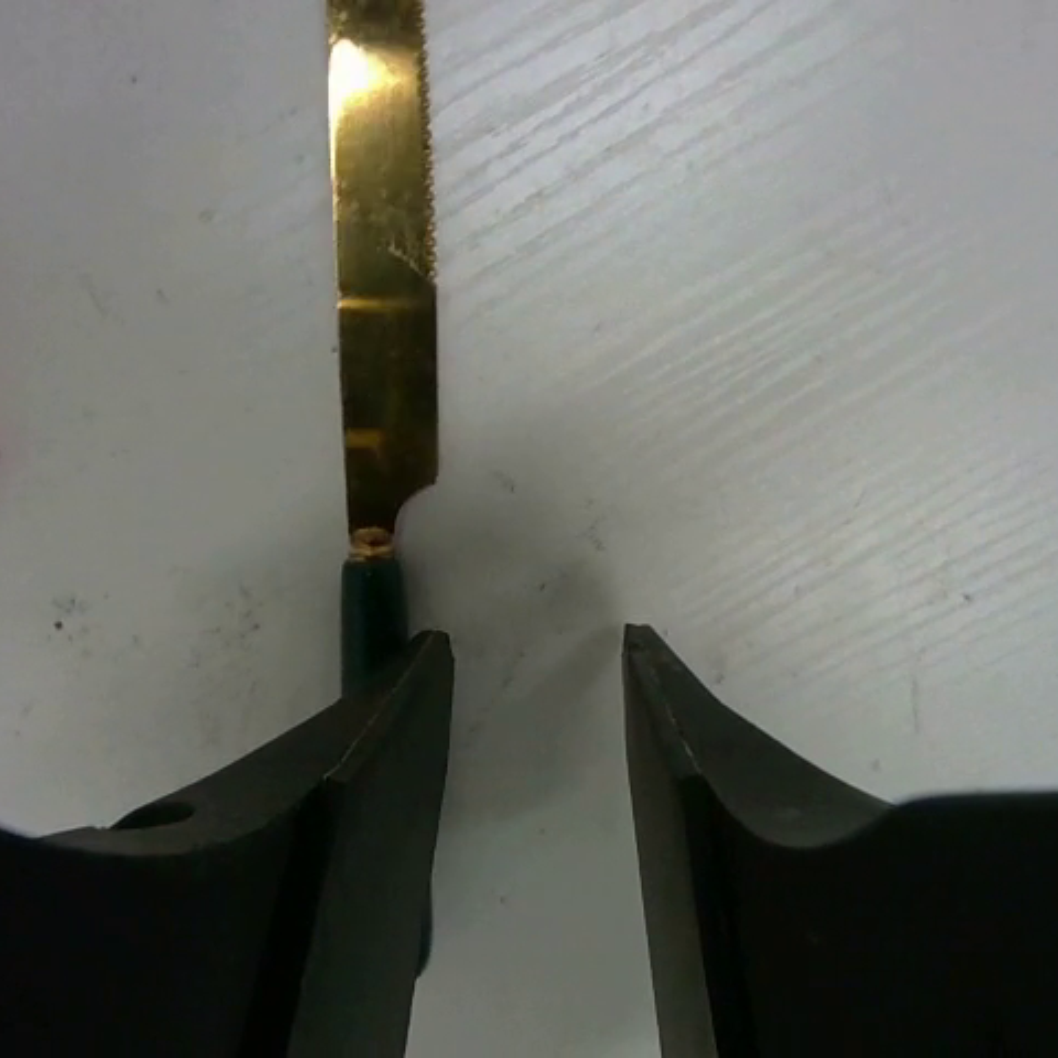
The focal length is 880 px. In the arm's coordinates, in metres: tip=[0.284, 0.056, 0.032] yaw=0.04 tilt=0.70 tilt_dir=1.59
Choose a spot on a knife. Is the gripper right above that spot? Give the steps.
Knife: pixel (386, 331)
Going straight down, the gripper lands at: (536, 635)
Offset right in the image ~ -0.024 m
Offset up in the image ~ 0.053 m
Image right, in the arm's axes = (cos(yaw), sin(yaw)) = (cos(0.04), sin(0.04)) = (0.999, 0.040)
Image up, in the arm's axes = (-sin(yaw), cos(yaw)) = (-0.040, 0.999)
Move = offset right * image right + offset up * image up = -0.024 * (0.999, 0.040) + 0.053 * (-0.040, 0.999) = (-0.026, 0.052) m
Goal = tip + move = (0.284, 0.056) + (-0.026, 0.052) = (0.258, 0.108) m
Length of the move = sqrt((-0.026)**2 + 0.052**2) = 0.058 m
Lined up (within 0.02 m)? 0.058 >= 0.02, so no
